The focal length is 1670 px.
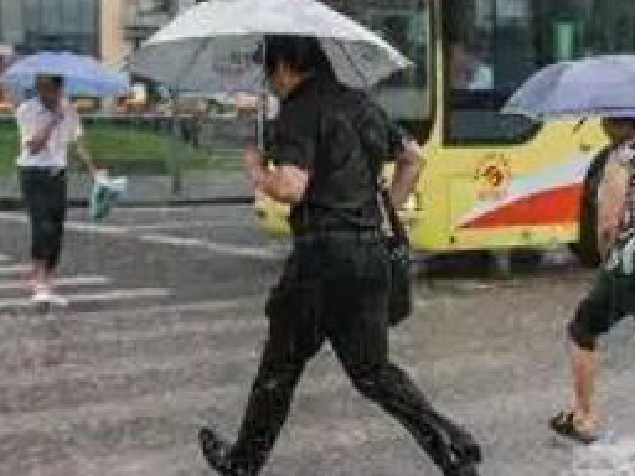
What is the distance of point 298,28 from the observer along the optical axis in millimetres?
6182

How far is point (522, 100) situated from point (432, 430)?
220cm

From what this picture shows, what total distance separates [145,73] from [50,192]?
17.4 feet

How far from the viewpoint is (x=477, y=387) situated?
9.54 metres

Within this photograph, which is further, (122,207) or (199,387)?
(122,207)

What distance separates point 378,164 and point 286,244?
39.0 feet

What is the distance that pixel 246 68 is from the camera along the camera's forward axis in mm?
7672

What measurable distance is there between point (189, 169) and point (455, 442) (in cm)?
2465

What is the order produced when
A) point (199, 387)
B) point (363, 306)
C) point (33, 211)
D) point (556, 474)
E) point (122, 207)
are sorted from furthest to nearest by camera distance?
point (122, 207), point (33, 211), point (199, 387), point (556, 474), point (363, 306)

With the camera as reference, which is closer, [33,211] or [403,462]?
[403,462]

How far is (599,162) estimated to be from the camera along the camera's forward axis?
7.78 meters

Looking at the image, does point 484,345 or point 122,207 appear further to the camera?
point 122,207

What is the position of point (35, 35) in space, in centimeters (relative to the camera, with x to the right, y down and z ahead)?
(-1101, -790, 6532)

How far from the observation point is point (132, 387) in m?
9.49

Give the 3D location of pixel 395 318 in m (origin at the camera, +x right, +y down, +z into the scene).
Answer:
(0.31, 0.31, 6.54)

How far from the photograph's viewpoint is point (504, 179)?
14.7m

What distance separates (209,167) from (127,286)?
694 inches

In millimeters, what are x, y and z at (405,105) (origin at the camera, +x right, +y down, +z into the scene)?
(756, -1139, 14364)

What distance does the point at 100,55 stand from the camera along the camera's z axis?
67.4 m

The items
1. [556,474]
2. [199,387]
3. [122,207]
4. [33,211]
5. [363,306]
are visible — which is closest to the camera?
[363,306]

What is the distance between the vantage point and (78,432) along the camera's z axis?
27.1 feet

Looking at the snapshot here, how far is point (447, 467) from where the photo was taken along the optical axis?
6326 millimetres

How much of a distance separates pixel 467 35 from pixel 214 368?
17.3 ft
